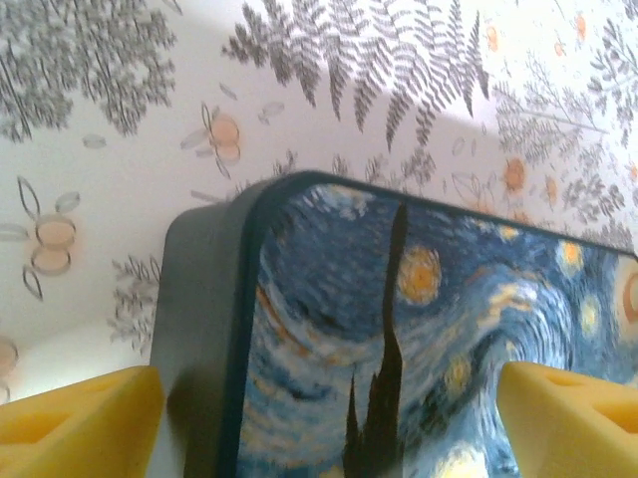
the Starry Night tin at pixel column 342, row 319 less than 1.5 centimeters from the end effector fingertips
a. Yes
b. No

b

